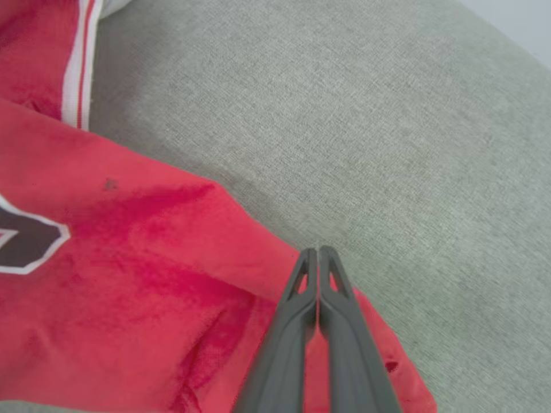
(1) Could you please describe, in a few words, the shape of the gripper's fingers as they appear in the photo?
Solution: Long, narrow and tapering
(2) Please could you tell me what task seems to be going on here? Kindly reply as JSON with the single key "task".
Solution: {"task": "handling a piece of red fabric, perhaps to pick it up or fold it"}
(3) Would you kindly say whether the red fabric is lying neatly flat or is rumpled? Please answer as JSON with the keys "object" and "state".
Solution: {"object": "red fabric", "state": "rumpled"}
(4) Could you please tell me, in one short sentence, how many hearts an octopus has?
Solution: An octopus has three hearts.
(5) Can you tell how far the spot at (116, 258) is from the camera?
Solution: 13 cm
